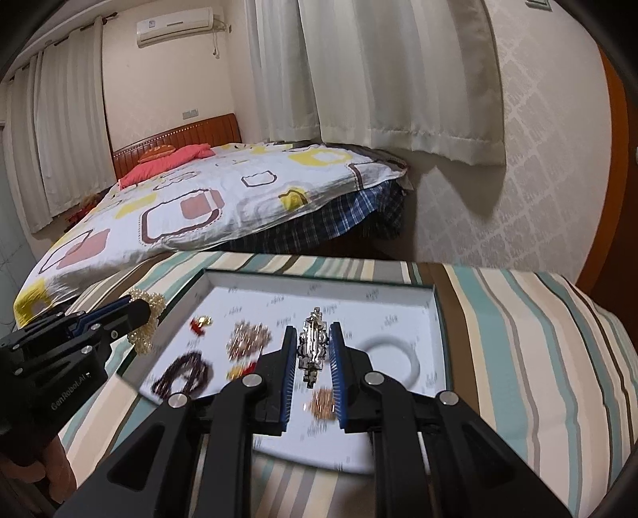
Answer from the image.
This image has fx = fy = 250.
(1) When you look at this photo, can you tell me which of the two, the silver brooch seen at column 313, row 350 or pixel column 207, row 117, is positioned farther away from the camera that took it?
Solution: pixel column 207, row 117
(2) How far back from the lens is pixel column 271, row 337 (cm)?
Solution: ~27.4 cm
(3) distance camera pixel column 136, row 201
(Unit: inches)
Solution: ~31.5 in
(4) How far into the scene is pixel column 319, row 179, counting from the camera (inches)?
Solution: ~28.7 in
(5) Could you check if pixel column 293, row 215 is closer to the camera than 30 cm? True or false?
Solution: false
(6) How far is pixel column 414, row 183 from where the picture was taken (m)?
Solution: ~0.820 m
